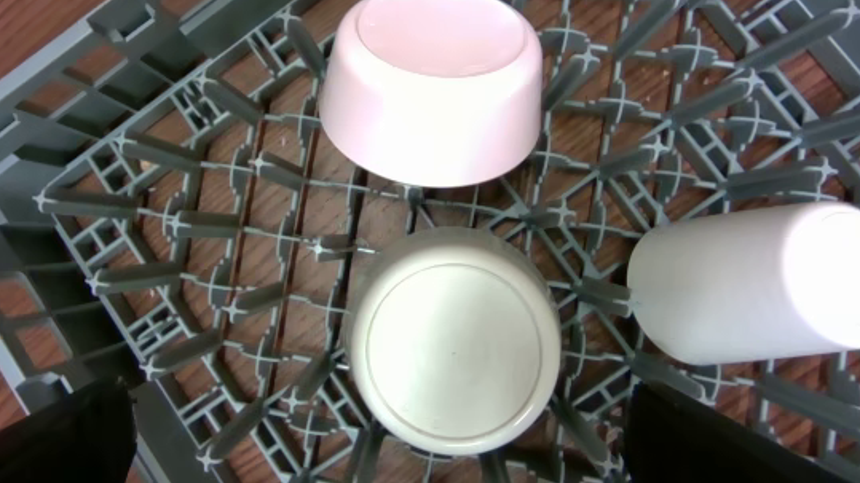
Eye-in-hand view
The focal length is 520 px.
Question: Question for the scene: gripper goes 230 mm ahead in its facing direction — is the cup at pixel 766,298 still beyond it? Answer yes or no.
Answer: No

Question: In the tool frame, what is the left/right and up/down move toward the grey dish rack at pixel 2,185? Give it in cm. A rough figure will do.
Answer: left by 23; down by 4

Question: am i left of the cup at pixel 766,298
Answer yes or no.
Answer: Yes

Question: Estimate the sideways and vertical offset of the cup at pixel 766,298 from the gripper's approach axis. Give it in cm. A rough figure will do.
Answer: right by 15; down by 4

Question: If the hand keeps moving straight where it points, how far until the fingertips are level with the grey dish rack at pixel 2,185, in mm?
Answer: 214

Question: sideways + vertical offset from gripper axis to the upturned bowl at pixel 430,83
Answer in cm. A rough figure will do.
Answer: right by 2; up by 3

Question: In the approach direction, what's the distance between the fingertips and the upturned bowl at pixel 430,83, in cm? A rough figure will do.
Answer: 15

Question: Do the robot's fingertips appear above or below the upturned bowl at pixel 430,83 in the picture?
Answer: Below

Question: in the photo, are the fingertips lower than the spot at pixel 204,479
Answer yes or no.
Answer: No

